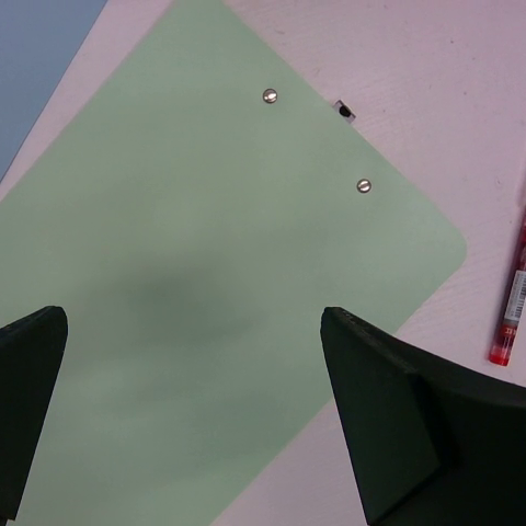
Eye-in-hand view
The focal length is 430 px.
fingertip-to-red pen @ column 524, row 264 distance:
22 centimeters
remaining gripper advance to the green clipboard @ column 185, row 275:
7 centimeters
